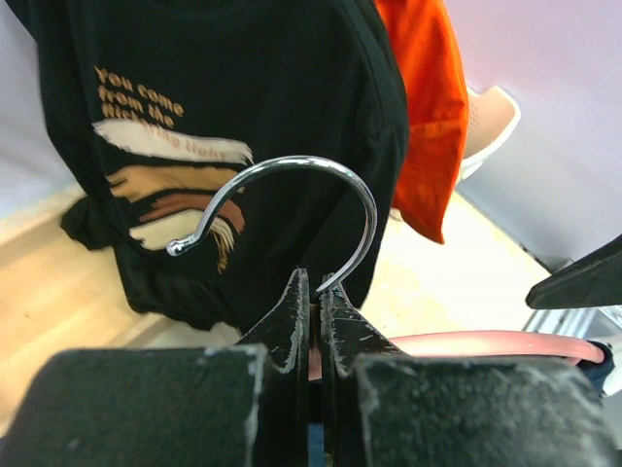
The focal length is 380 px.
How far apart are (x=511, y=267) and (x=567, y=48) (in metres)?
0.40

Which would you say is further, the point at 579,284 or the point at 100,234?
the point at 100,234

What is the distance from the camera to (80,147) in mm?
456

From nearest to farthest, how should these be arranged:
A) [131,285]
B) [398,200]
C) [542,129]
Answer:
[398,200] < [131,285] < [542,129]

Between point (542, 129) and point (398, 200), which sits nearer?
point (398, 200)

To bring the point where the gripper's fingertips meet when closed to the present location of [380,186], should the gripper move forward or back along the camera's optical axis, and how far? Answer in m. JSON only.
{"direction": "forward", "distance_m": 0.127}

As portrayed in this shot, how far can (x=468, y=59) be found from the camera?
0.72m

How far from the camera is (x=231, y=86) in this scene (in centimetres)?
31.0

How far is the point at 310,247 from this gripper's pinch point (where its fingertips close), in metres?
0.20

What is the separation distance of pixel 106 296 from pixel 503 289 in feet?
2.26

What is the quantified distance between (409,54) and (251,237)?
0.25 metres

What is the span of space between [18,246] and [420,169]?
1.841 feet

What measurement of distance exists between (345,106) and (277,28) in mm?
68

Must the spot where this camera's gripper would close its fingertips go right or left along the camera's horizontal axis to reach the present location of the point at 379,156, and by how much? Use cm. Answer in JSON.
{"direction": "right", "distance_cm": 4.2}

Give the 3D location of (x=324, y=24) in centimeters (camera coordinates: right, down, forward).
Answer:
(0.5, -13.0, 23.4)

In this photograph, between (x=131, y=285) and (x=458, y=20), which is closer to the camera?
(x=131, y=285)

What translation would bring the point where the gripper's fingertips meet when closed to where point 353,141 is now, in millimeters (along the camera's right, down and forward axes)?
(25, -85, 120)

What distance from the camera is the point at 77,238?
564mm

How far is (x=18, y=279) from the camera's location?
0.54 metres

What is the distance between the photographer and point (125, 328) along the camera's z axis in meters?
0.54

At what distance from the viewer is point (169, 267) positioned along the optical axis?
54.5 cm

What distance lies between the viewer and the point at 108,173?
0.45 m

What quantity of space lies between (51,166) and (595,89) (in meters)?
0.91

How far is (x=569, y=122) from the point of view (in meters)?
0.66

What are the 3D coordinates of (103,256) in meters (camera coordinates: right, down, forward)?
(-0.327, 0.034, 0.580)

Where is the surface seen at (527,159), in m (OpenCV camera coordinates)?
(0.416, -0.148, 0.742)

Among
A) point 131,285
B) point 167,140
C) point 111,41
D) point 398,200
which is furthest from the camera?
point 131,285
